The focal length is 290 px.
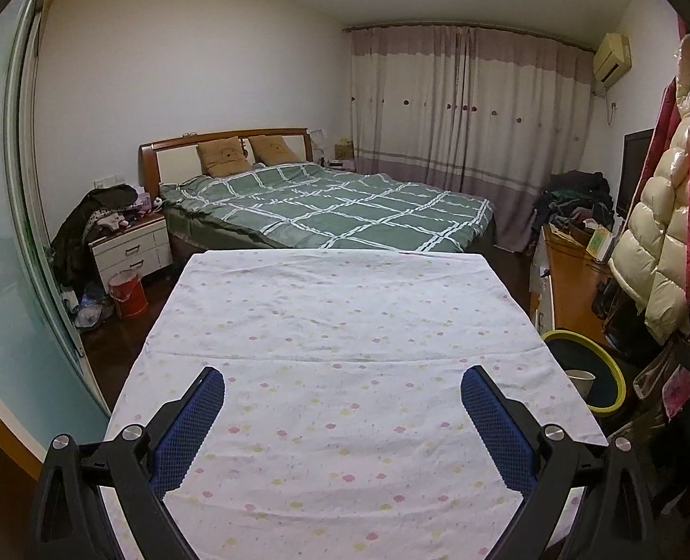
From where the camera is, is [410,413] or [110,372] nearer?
[410,413]

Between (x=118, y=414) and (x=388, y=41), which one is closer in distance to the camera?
(x=118, y=414)

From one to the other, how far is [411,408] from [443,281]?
1.031 ft

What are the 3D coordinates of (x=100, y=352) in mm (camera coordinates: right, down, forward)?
(-1416, 408, 1217)

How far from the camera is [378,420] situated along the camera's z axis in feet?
0.921

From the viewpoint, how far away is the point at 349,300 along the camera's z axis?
48.4 cm

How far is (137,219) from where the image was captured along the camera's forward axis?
1.639 m

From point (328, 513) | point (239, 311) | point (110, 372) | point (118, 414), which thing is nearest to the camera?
point (328, 513)

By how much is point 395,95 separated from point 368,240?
107.90 inches

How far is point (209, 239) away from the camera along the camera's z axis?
1521mm

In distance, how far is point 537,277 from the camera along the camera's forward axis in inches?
66.01

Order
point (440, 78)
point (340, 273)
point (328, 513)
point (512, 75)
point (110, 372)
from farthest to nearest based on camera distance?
point (440, 78) > point (512, 75) > point (110, 372) > point (340, 273) > point (328, 513)

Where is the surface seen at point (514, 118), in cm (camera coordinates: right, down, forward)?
(177.9, -170.9, 233.3)

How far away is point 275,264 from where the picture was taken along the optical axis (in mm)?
557

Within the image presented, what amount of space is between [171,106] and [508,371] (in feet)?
8.766

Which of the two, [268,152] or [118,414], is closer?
[118,414]

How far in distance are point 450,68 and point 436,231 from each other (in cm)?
253.8

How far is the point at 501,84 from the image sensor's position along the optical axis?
224.7 cm

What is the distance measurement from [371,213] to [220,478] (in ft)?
4.994

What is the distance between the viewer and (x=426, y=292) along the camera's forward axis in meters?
0.517

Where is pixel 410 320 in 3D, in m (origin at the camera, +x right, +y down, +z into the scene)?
(0.101, 0.063, 0.442)

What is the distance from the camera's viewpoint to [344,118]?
3.419 m

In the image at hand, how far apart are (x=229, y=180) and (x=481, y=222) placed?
6.014ft
